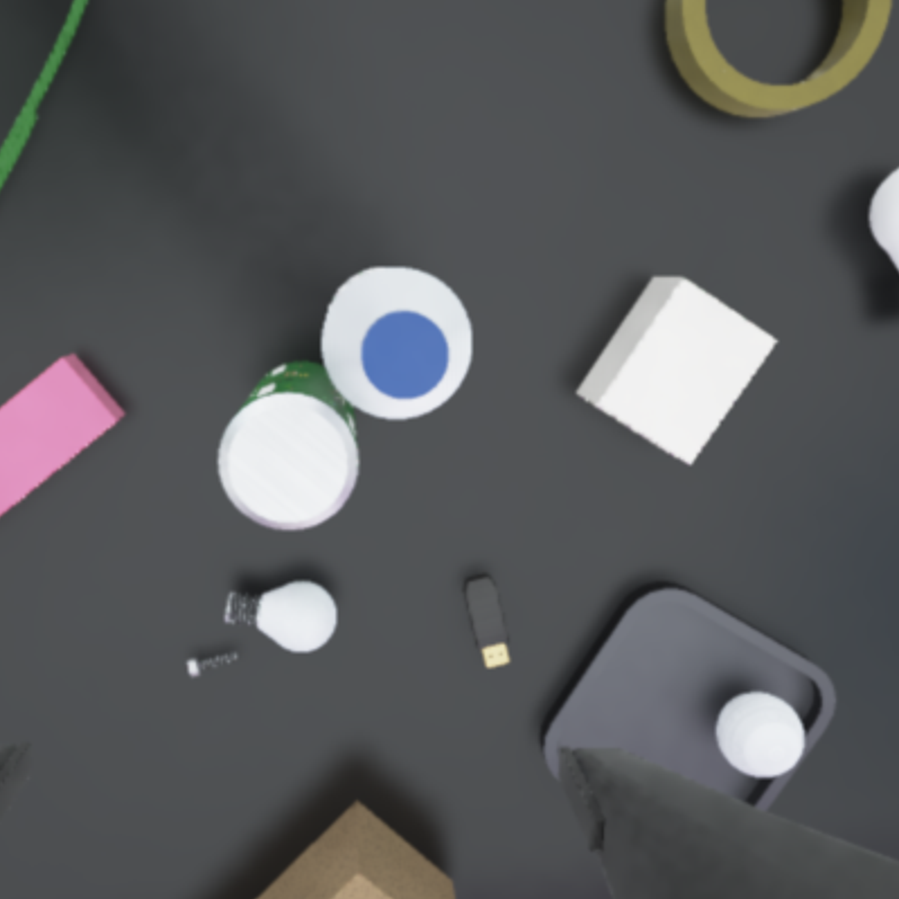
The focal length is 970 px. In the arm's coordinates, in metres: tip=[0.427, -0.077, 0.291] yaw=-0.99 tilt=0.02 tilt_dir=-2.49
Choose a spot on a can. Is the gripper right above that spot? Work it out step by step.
Can: at (291, 449)
Where the gripper would land: (327, 427)
Offset right in the picture: about -0.014 m
Offset up in the picture: about -0.009 m
Picture right, in the arm's axes = (cos(yaw), sin(yaw)) = (cos(-0.99), sin(-0.99)) = (0.549, -0.836)
Picture up, in the arm's axes = (-sin(yaw), cos(yaw)) = (0.836, 0.549)
Move = offset right * picture right + offset up * picture up = -0.014 * (0.549, -0.836) + (-0.009) * (0.836, 0.549) = (-0.015, 0.007) m
Goal = tip + move = (0.427, -0.077) + (-0.015, 0.007) = (0.412, -0.070) m
Distance to move = sqrt((-0.015)^2 + 0.007^2) = 0.017 m
Lined up (within 0.02 m)? 0.017 < 0.02, so yes
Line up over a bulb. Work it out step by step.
Bulb: at (287, 613)
Where the gripper would land: (327, 427)
Offset right in the picture: about -0.019 m
Offset up in the picture: about -0.112 m
Picture right, in the arm's axes = (cos(yaw), sin(yaw)) = (cos(-0.99), sin(-0.99)) = (0.549, -0.836)
Picture up, in the arm's axes = (-sin(yaw), cos(yaw)) = (0.836, 0.549)
Move = offset right * picture right + offset up * picture up = -0.019 * (0.549, -0.836) + (-0.112) * (0.836, 0.549) = (-0.104, -0.046) m
Goal = tip + move = (0.427, -0.077) + (-0.104, -0.046) = (0.323, -0.123) m
Distance to move = sqrt((-0.104)^2 + (-0.046)^2) = 0.114 m
Lined up to begin with (within 0.02 m)? 0.114 >= 0.02, so no
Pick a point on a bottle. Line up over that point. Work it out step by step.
Bottle: at (395, 341)
Where the gripper would land: (327, 427)
Offset right in the picture: about 0.022 m
Offset up in the picture: about 0.036 m
Picture right, in the arm's axes = (cos(yaw), sin(yaw)) = (cos(-0.99), sin(-0.99)) = (0.549, -0.836)
Picture up, in the arm's axes = (-sin(yaw), cos(yaw)) = (0.836, 0.549)
Move = offset right * picture right + offset up * picture up = 0.022 * (0.549, -0.836) + 0.036 * (0.836, 0.549) = (0.042, 0.001) m
Goal = tip + move = (0.427, -0.077) + (0.042, 0.001) = (0.469, -0.076) m
Distance to move = sqrt(0.042^2 + 0.001^2) = 0.042 m
Lined up to begin with (within 0.02 m)? 0.042 >= 0.02, so no
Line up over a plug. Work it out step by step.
Plug: at (487, 618)
Where the gripper would land: (327, 427)
Offset right in the picture: about 0.085 m
Offset up in the picture: about -0.120 m
Picture right, in the arm's axes = (cos(yaw), sin(yaw)) = (cos(-0.99), sin(-0.99)) = (0.549, -0.836)
Picture up, in the arm's axes = (-sin(yaw), cos(yaw)) = (0.836, 0.549)
Move = offset right * picture right + offset up * picture up = 0.085 * (0.549, -0.836) + (-0.120) * (0.836, 0.549) = (-0.054, -0.137) m
Goal = tip + move = (0.427, -0.077) + (-0.054, -0.137) = (0.373, -0.214) m
Distance to move = sqrt((-0.054)^2 + (-0.137)^2) = 0.147 m
Lined up to begin with (within 0.02 m)? 0.147 >= 0.02, so no
